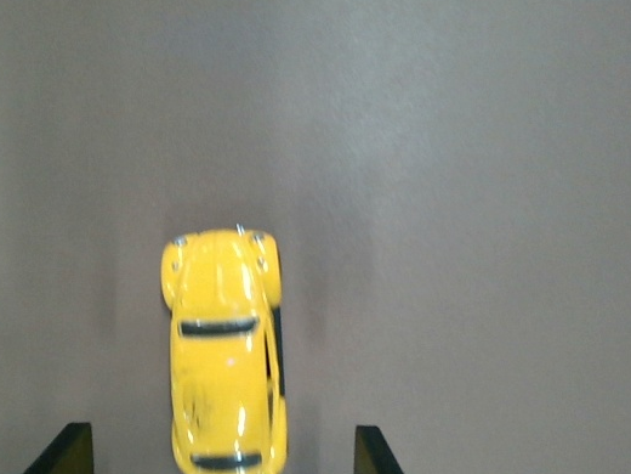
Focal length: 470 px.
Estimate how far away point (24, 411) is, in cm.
19.8
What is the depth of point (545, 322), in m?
0.193
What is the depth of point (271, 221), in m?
0.197
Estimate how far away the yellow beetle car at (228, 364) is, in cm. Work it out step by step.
True size ≈ 4.0 cm
Edge pixels: (171, 367), (281, 362)
Size in the image = √((281 - 171)² + (367 - 362)²) = 110 px
Distance from the camera = focal length × true size / size in the image = 470 × 4.0 / 110 = 17.1 cm
